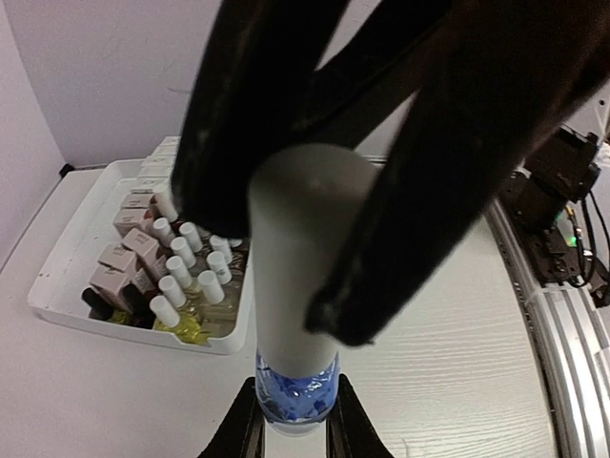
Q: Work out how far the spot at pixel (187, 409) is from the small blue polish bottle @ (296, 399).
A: 24.2 cm
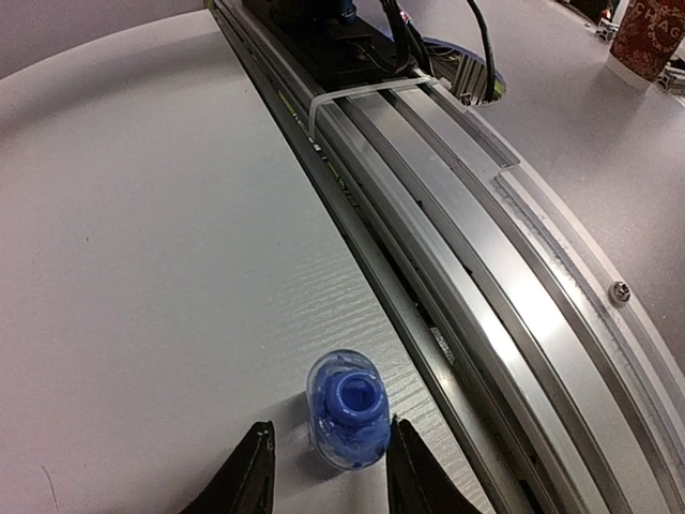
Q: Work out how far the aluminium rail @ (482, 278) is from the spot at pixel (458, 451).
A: 6.7 cm
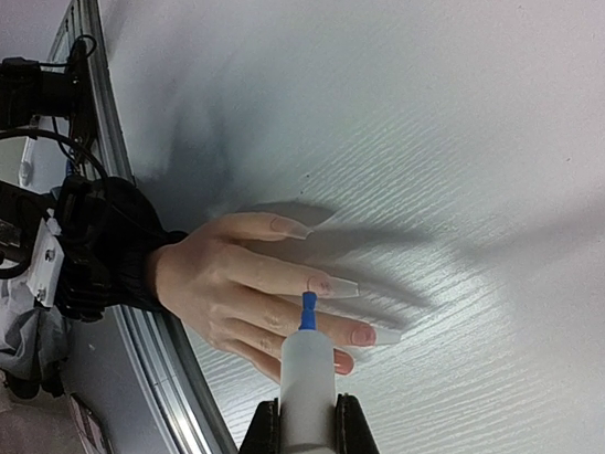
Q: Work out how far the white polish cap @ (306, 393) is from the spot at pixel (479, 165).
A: 13.4 cm
